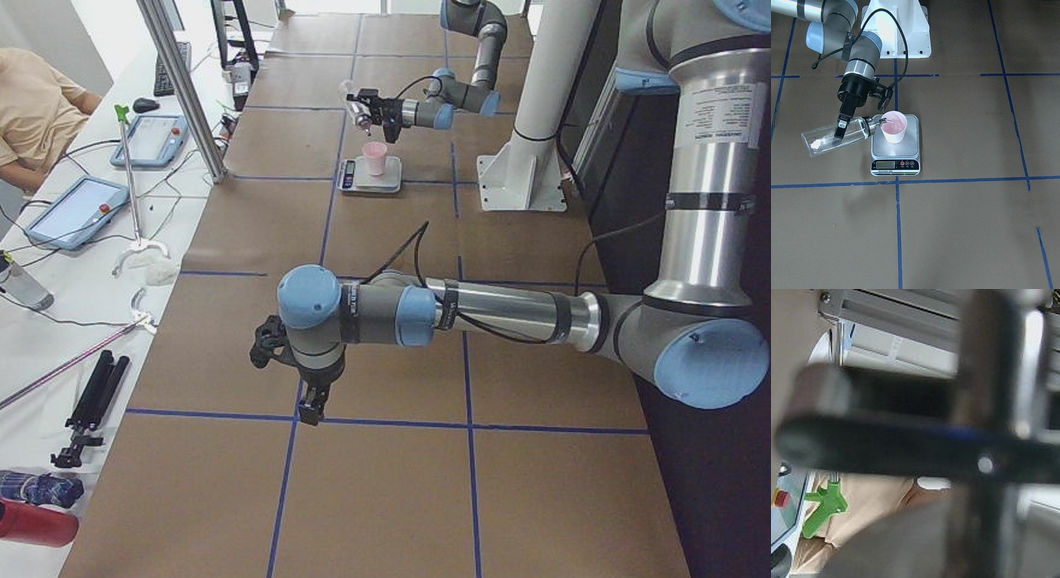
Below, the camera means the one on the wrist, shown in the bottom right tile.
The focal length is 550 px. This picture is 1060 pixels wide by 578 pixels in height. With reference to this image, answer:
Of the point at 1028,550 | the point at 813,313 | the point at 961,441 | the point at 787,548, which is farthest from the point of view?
the point at 787,548

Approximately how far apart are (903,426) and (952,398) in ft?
0.07

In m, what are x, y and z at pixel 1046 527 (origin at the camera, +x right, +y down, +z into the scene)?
(0.037, 0.027, 0.157)

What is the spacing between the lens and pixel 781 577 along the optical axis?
111.9 centimetres

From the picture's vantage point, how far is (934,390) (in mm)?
138

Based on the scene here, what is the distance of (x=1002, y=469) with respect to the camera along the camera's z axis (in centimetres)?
11.8

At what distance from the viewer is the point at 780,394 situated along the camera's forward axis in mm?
525

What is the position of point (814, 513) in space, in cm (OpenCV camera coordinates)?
(-20.6, 16.4, 111.8)

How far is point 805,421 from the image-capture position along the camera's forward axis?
0.11 metres

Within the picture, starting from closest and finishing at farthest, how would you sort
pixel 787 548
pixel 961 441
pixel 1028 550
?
pixel 961 441 → pixel 1028 550 → pixel 787 548

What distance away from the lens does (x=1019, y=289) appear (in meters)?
0.12

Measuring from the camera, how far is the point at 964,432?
0.12 m

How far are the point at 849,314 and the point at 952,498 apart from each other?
440 mm

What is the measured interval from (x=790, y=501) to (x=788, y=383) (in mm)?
489

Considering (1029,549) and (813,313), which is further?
(813,313)

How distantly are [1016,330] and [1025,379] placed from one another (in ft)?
0.03

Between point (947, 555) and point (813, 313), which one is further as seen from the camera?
point (813, 313)

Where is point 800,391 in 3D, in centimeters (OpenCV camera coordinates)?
(-2.6, -0.9, 12.4)

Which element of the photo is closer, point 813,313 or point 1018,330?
point 1018,330

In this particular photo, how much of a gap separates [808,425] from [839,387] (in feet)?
0.07

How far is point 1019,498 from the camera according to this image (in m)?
0.13

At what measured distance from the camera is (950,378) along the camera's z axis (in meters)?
0.14
